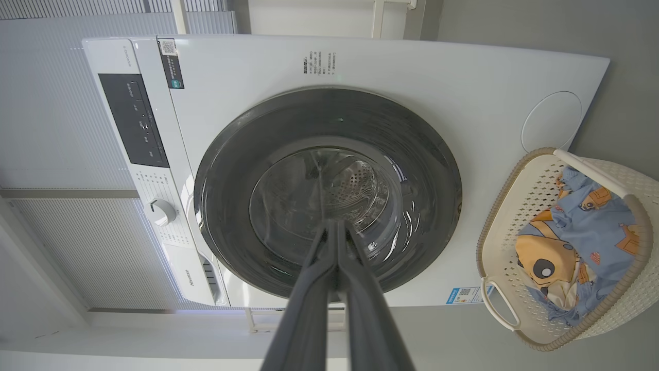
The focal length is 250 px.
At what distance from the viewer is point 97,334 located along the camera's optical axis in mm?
1575

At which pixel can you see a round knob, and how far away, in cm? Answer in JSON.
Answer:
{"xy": [161, 211], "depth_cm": 46.3}

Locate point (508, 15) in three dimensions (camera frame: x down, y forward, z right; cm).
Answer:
(-42.6, 61.3, 45.4)

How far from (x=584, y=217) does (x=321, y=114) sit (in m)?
0.417

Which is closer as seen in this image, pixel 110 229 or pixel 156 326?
pixel 110 229

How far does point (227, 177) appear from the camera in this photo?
41.0 cm

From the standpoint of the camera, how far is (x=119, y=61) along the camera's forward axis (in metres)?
0.347

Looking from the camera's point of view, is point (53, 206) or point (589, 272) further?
point (53, 206)

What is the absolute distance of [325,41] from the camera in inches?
13.48

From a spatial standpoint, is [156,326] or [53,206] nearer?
[53,206]

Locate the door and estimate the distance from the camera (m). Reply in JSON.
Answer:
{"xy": [329, 190], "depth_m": 0.510}

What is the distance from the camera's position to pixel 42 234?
1426mm

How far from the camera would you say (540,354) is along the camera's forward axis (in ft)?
1.677

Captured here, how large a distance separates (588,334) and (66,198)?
2011mm

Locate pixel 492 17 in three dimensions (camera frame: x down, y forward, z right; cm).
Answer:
(-45.8, 67.1, 44.9)

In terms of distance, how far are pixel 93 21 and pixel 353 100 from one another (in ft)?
4.006

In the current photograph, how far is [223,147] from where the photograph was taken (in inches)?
14.51

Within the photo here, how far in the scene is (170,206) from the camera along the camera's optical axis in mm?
472

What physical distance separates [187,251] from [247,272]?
0.139 meters
